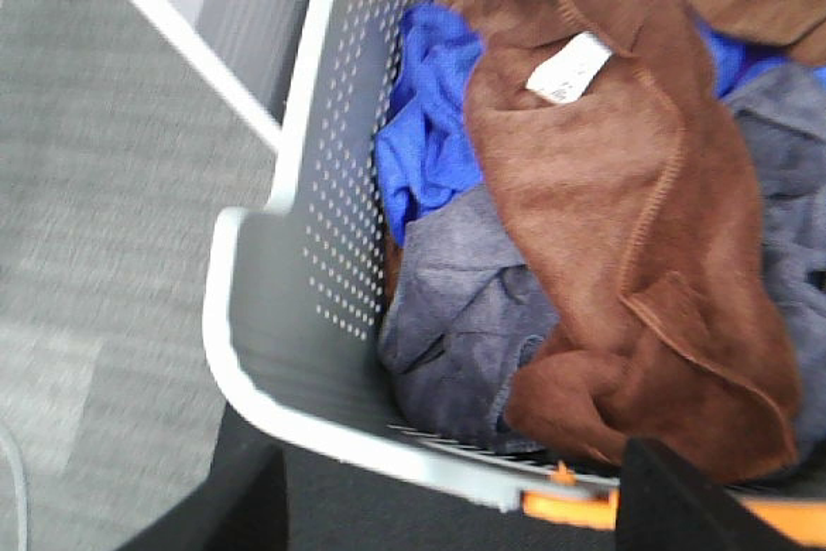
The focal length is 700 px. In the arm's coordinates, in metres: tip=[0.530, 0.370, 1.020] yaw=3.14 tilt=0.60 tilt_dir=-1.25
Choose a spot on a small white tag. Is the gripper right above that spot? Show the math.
Small white tag: at (566, 74)
Where the gripper would land: (509, 472)
Error right in the picture: about 0.020 m
Error up in the picture: about 0.173 m
Picture right, in the arm's axes = (cos(yaw), sin(yaw)) = (cos(3.14), sin(3.14)) = (-1.000, 0.002)
Picture up, in the arm's axes = (-sin(yaw), cos(yaw)) = (-0.002, -1.000)
Move = error right * picture right + error up * picture up = 0.020 * (-1.000, 0.002) + 0.173 * (-0.002, -1.000) = (-0.020, -0.173) m
Target = tip + move = (0.530, 0.370) + (-0.020, -0.173) = (0.510, 0.197) m
Length of the move = sqrt((-0.020)^2 + (-0.173)^2) = 0.174 m
Lined up (within 0.02 m)? 0.174 >= 0.02, so no
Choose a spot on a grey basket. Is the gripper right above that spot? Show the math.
Grey basket: at (292, 310)
Where the gripper would land: (509, 472)
Error right in the picture: about -0.096 m
Error up in the picture: about 0.064 m
Picture right, in the arm's axes = (cos(yaw), sin(yaw)) = (cos(3.14), sin(3.14)) = (-1.000, 0.002)
Picture up, in the arm's axes = (-sin(yaw), cos(yaw)) = (-0.002, -1.000)
Move = error right * picture right + error up * picture up = -0.096 * (-1.000, 0.002) + 0.064 * (-0.002, -1.000) = (0.096, -0.064) m
Target = tip + move = (0.530, 0.370) + (0.096, -0.064) = (0.626, 0.306) m
Length of the move = sqrt(0.096^2 + (-0.064)^2) = 0.115 m
Lined up (within 0.02 m)? 0.115 >= 0.02, so no
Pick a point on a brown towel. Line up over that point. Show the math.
Brown towel: at (626, 194)
Where the gripper would land: (509, 472)
Error right in the picture: about 0.045 m
Error up in the picture: about 0.121 m
Picture right, in the arm's axes = (cos(yaw), sin(yaw)) = (cos(3.14), sin(3.14)) = (-1.000, 0.002)
Picture up, in the arm's axes = (-sin(yaw), cos(yaw)) = (-0.002, -1.000)
Move = error right * picture right + error up * picture up = 0.045 * (-1.000, 0.002) + 0.121 * (-0.002, -1.000) = (-0.045, -0.121) m
Target = tip + move = (0.530, 0.370) + (-0.045, -0.121) = (0.485, 0.249) m
Length of the move = sqrt((-0.045)^2 + (-0.121)^2) = 0.129 m
Lined up to begin with (within 0.02 m)? 0.129 >= 0.02, so no
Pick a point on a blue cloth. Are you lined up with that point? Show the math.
Blue cloth: at (425, 154)
Where the gripper would land: (509, 472)
Error right in the picture: about -0.057 m
Error up in the picture: about 0.164 m
Picture right, in the arm's axes = (cos(yaw), sin(yaw)) = (cos(3.14), sin(3.14)) = (-1.000, 0.002)
Picture up, in the arm's axes = (-sin(yaw), cos(yaw)) = (-0.002, -1.000)
Move = error right * picture right + error up * picture up = -0.057 * (-1.000, 0.002) + 0.164 * (-0.002, -1.000) = (0.057, -0.164) m
Target = tip + move = (0.530, 0.370) + (0.057, -0.164) = (0.587, 0.206) m
Length of the move = sqrt(0.057^2 + (-0.164)^2) = 0.174 m
Lined up (within 0.02 m)? 0.174 >= 0.02, so no
